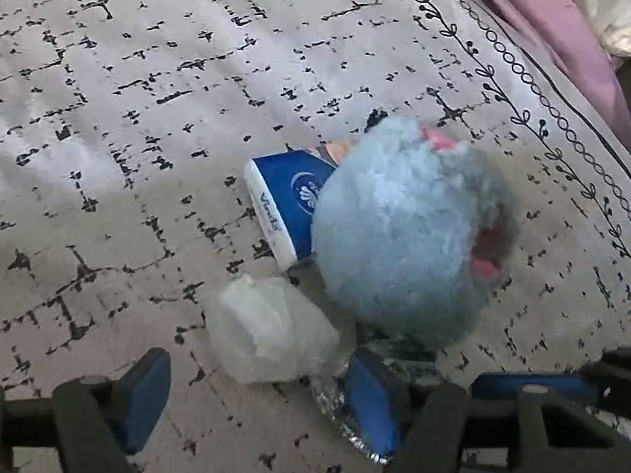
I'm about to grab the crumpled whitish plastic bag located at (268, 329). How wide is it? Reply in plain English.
For the crumpled whitish plastic bag located at (268, 329), the width is 4.6 cm.
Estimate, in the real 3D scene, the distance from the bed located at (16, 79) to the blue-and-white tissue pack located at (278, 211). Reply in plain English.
Going straight from the bed located at (16, 79) to the blue-and-white tissue pack located at (278, 211) covers 16.9 cm.
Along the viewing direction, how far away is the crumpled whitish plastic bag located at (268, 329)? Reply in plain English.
From where the picture was taken, the crumpled whitish plastic bag located at (268, 329) is about 18.2 cm away.
